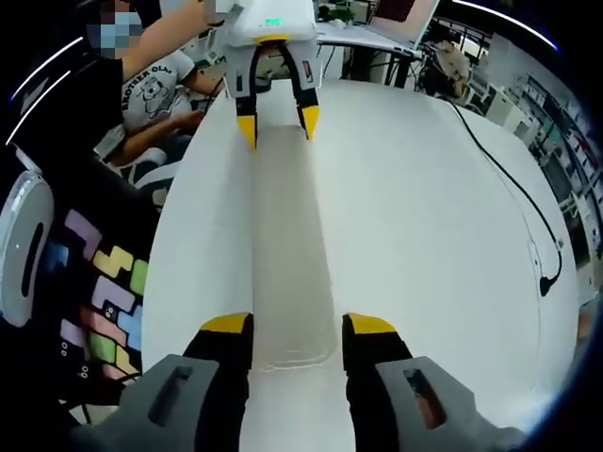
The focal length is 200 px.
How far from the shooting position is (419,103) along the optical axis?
0.335 metres

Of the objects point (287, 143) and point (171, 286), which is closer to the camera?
point (171, 286)

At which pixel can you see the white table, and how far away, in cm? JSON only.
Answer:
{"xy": [423, 216], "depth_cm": 19.1}

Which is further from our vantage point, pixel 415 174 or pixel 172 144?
pixel 172 144

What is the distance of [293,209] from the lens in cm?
18.2

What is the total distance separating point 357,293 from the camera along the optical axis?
6.16 inches

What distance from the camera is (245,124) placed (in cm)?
20.0

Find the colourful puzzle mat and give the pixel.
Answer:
(105, 302)

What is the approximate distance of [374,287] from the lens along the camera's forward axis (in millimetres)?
158

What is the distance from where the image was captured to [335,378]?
0.122 meters

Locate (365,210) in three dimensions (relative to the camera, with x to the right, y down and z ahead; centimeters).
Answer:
(6.7, -1.6, 19.5)

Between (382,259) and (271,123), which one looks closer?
(382,259)

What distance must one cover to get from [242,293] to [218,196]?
0.361 feet

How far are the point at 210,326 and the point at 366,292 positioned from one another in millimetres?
125

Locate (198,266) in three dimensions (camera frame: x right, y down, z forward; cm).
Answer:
(-9.5, 3.8, 16.8)

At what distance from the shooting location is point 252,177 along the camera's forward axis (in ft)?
0.710

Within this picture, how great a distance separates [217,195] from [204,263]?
0.078 m

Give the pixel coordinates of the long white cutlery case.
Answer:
(286,254)

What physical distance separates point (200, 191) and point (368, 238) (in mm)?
191

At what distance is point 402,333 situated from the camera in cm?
13.7
